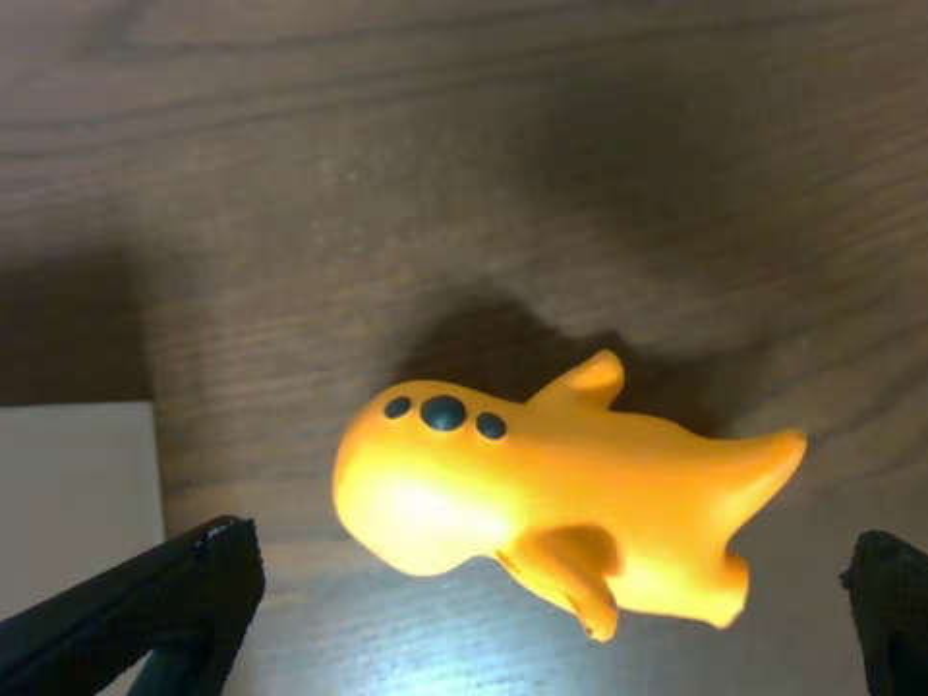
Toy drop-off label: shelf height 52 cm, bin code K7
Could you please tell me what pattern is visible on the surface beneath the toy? Wood grain
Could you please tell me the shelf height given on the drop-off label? 52 cm
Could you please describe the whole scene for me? A smooth orange toy with dark round spots on its head lies on a brown surface with a wood-grain look. A flat, pale, straight-edged object is partly visible at the left, and dark gripper fingers reach in from the lower left and lower right.
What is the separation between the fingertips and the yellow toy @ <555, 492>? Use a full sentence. From the fingertips, the distance to the yellow toy @ <555, 492> comes to 92 mm.
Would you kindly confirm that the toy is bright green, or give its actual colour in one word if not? Orange
